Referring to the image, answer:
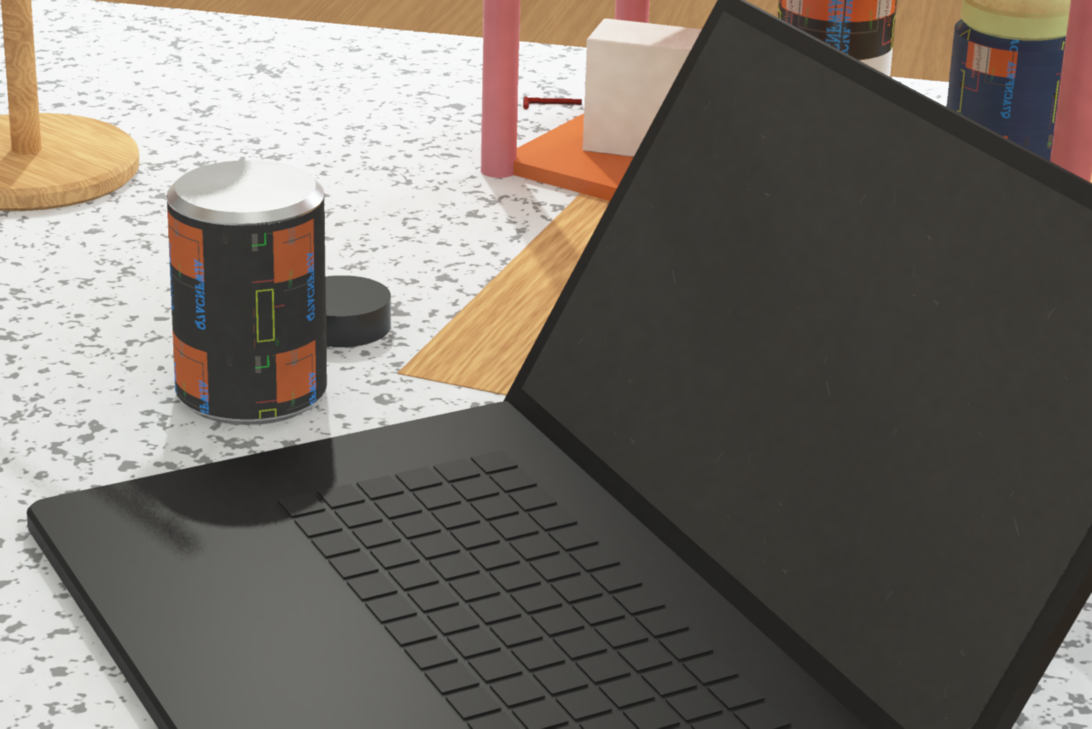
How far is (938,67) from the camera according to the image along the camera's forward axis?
3.894 meters

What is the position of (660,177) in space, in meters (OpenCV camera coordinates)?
(0.053, -0.086, 1.120)

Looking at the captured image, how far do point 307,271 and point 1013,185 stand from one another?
35.1cm

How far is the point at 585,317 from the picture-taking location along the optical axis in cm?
113.2

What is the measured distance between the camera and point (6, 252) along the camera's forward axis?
1.334m

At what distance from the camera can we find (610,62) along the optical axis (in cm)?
144.1

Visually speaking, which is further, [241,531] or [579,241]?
[579,241]

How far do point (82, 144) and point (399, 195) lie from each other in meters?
0.195

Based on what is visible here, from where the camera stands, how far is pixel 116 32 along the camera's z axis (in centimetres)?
168.0

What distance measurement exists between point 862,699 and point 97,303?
0.526 m

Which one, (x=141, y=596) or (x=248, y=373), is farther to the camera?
(x=248, y=373)

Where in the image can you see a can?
(247,290)

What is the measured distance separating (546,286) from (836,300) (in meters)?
0.329

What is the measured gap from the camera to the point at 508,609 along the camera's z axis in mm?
989

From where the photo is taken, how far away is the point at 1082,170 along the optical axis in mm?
1243

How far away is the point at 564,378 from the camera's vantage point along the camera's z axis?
113.1 cm

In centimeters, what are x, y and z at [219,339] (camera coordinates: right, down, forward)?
(-15.3, -1.2, 113.4)

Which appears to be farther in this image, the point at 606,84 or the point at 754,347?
the point at 606,84

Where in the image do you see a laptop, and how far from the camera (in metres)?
(676, 457), 1.052 metres
